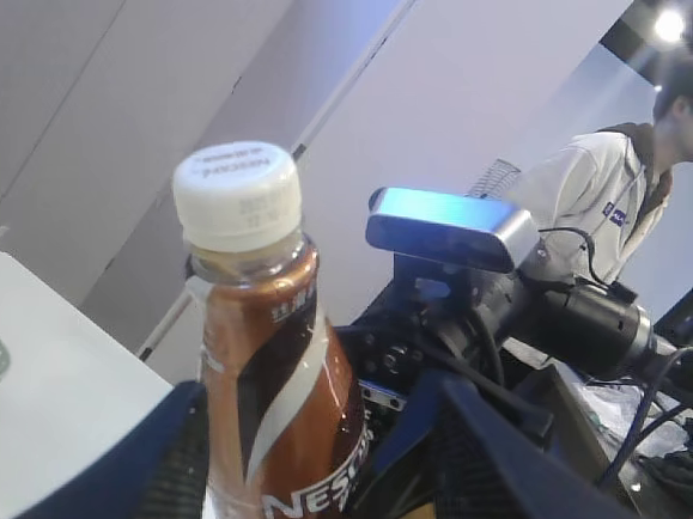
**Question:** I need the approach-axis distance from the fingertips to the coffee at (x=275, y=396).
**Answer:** 0.030 meters

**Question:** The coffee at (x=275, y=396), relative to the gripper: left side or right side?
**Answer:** left

